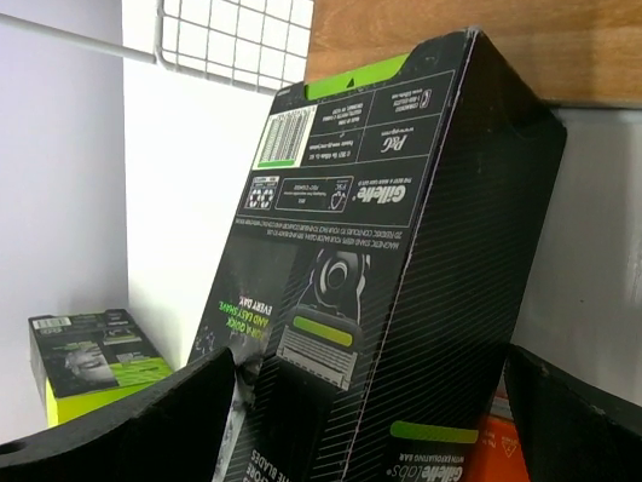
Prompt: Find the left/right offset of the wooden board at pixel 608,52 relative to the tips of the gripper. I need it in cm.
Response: 6.6 cm right.

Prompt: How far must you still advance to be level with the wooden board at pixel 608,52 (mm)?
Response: Approximately 50 mm.

